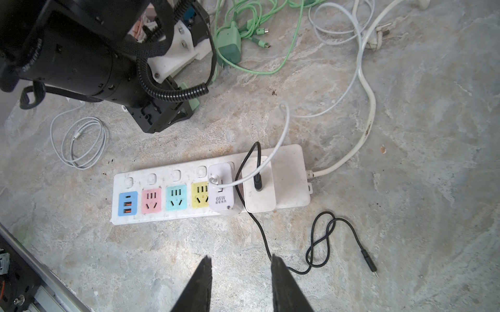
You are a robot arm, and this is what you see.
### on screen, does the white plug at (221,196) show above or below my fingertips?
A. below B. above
B. above

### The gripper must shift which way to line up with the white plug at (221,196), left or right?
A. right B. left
B. left

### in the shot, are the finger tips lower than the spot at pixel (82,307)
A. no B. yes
A. no

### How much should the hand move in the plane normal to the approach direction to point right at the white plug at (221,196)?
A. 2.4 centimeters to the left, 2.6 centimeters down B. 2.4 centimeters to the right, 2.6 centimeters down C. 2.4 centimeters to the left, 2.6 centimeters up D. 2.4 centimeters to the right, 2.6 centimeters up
A. 2.4 centimeters to the left, 2.6 centimeters down

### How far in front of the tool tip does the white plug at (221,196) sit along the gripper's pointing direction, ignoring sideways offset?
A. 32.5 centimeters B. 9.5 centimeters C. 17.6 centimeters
B. 9.5 centimeters

